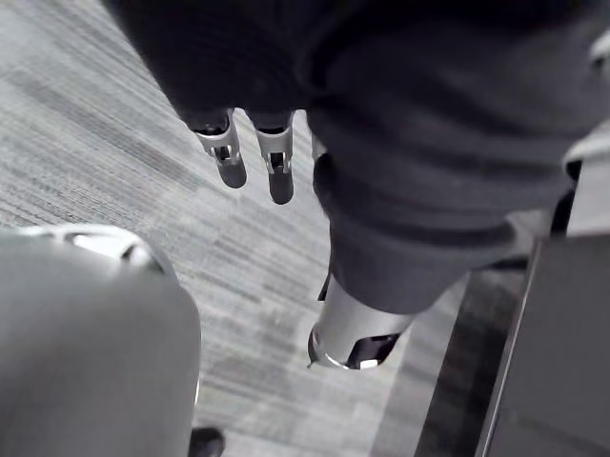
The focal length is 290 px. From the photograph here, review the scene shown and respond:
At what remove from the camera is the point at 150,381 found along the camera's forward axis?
16.4 centimetres

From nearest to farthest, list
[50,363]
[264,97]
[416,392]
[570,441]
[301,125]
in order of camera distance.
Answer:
[264,97] < [50,363] < [570,441] < [301,125] < [416,392]

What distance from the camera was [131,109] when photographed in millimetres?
518

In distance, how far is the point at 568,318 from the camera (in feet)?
1.71

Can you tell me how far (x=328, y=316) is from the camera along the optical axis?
8.3cm

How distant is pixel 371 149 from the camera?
53 millimetres

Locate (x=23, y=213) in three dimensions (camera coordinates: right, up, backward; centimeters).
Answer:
(-46.6, 4.1, -45.9)

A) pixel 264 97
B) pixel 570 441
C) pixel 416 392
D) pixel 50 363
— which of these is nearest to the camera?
pixel 264 97

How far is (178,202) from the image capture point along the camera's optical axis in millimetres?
546

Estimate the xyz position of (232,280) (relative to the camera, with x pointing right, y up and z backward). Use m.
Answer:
(-0.165, -0.085, -0.586)

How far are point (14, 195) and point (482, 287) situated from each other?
1117mm

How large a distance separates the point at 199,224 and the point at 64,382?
45.8cm

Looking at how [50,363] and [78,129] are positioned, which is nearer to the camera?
[50,363]

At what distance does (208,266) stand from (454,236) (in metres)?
0.57

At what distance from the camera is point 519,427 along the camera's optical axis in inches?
19.63

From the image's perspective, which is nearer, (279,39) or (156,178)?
(279,39)

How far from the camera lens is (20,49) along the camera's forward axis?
0.46 meters

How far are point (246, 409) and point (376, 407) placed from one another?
33.9 cm

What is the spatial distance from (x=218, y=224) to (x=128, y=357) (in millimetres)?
432

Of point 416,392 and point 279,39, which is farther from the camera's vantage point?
point 416,392

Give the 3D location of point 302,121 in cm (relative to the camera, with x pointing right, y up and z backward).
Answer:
(-2.4, 26.5, -64.7)

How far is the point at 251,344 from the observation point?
60.4 centimetres

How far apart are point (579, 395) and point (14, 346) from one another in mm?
678
